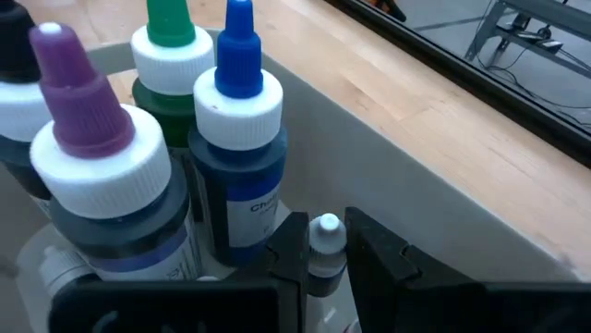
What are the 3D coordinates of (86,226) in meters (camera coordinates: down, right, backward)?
(0.014, -0.049, -0.069)

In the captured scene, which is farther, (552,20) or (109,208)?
(552,20)

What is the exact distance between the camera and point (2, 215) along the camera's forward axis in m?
0.130

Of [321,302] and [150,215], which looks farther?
[321,302]

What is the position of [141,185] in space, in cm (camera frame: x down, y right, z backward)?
(0.4, -3.5, -6.7)

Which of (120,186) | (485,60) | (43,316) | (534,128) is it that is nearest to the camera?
(120,186)

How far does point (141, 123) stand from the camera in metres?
0.071

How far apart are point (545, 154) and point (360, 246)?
0.884 ft

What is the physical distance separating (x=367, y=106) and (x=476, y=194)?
0.113 meters

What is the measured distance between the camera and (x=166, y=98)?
0.333ft

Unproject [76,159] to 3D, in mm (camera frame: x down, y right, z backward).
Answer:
(-2, -46, -62)

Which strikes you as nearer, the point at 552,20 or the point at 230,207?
the point at 230,207

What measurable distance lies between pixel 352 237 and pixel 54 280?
0.112 meters

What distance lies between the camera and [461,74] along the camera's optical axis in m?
0.322

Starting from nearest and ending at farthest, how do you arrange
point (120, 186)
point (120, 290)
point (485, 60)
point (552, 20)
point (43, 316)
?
point (120, 290) < point (120, 186) < point (43, 316) < point (552, 20) < point (485, 60)

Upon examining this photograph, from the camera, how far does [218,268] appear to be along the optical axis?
0.458ft

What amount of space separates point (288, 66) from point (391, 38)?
6.13 inches

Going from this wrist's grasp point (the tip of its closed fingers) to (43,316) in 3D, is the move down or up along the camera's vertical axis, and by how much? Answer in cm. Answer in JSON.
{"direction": "down", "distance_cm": 4.4}

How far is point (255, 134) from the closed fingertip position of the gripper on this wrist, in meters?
0.042

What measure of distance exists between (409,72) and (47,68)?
0.329 m

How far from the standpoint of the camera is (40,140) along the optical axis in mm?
63

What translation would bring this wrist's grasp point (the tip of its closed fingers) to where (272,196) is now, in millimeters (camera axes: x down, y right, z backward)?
(-8, -20, -4)

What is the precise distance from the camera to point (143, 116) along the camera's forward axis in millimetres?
73

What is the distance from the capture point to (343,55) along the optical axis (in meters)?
0.330

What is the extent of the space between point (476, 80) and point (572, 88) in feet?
8.813

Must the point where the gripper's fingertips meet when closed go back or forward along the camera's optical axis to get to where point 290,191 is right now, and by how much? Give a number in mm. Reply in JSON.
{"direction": "forward", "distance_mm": 68}

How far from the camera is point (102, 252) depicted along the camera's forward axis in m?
0.071
